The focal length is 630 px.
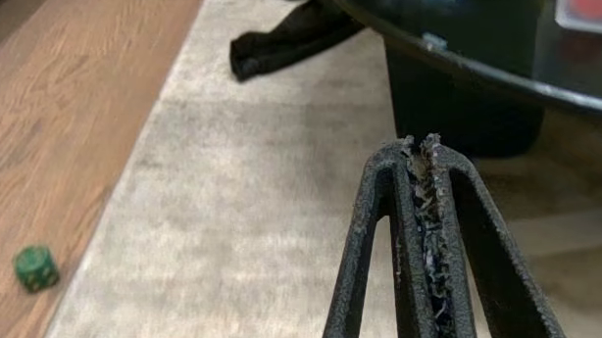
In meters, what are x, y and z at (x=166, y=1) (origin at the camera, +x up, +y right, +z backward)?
(0.397, -0.319, -1.574)

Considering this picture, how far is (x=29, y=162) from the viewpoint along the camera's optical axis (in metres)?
1.145

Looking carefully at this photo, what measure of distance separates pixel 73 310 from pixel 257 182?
13.41 inches

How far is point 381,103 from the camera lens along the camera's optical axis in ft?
4.033

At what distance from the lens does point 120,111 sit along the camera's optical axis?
4.090ft

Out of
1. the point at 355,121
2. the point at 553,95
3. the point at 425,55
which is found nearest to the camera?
the point at 553,95

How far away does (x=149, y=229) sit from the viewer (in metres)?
1.007

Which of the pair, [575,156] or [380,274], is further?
[575,156]

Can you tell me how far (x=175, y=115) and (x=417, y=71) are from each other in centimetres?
48.0

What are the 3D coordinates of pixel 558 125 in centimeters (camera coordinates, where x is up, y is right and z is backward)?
(7.9, 46.5, -114.4)

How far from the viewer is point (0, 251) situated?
99.4 centimetres

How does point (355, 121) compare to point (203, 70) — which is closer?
point (355, 121)

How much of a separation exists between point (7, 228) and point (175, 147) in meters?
0.293

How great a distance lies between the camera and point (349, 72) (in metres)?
1.307

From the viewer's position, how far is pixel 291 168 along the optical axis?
110.1cm

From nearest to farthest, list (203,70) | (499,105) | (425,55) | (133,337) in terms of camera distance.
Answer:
(425,55), (133,337), (499,105), (203,70)

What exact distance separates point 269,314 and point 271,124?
41.9 cm

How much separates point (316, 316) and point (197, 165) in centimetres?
38.8

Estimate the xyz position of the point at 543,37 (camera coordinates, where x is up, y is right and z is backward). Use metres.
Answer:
(0.126, 0.230, -0.603)

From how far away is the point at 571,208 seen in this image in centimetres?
99.4

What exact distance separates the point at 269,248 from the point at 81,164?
1.273 ft

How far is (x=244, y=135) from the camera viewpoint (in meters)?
1.174
